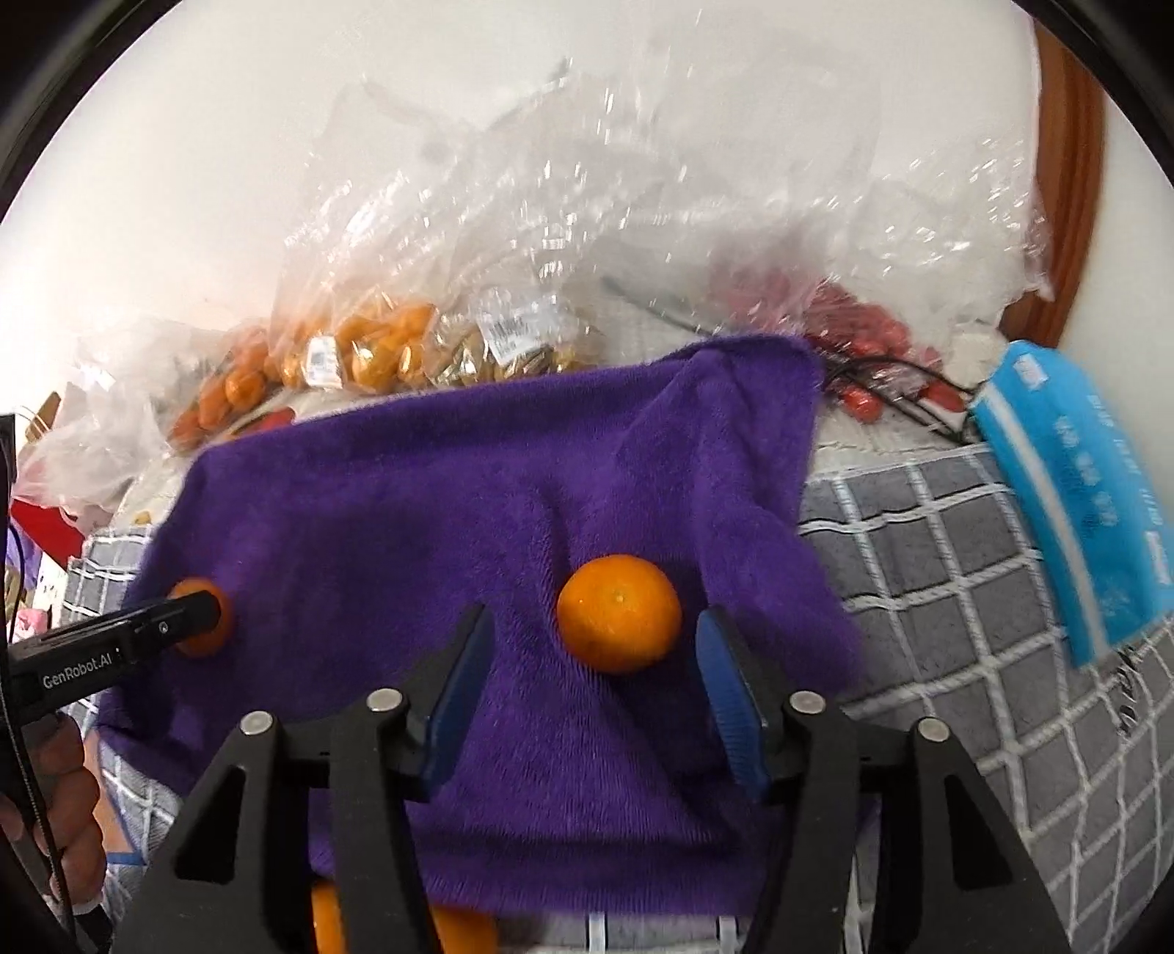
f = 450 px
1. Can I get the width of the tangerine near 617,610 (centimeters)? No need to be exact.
4
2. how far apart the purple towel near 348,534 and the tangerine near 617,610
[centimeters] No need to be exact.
15
